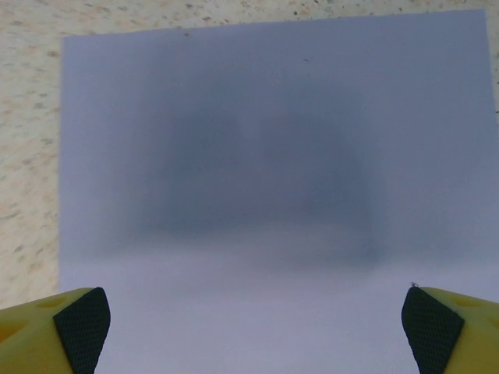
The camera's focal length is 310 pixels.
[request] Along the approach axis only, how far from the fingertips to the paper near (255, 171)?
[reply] 5.7 centimetres
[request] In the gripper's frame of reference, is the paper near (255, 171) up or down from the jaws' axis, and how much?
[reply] 2.0 centimetres up
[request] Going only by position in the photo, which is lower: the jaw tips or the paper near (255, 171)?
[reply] the jaw tips
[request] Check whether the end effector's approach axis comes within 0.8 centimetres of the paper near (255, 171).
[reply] no
